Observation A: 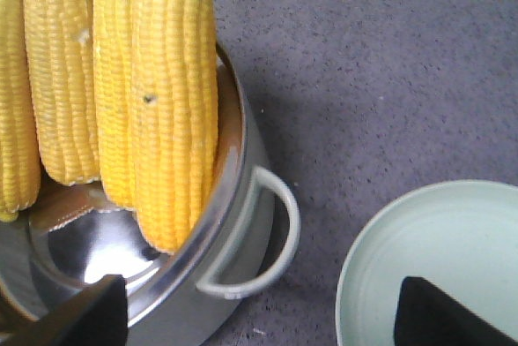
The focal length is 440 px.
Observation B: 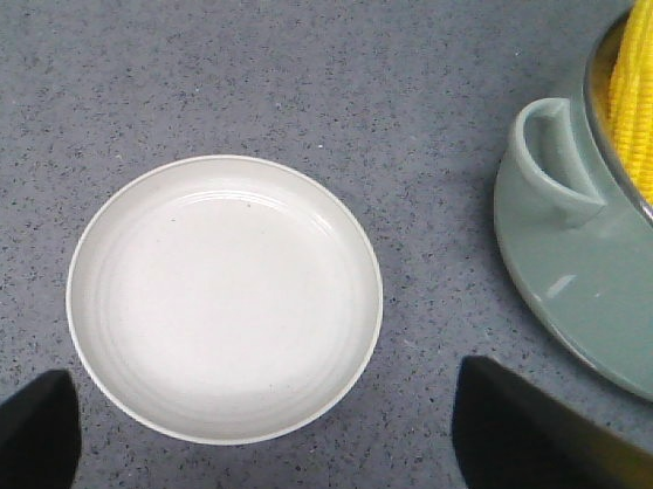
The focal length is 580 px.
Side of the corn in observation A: left.
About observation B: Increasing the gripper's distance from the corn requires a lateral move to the left.
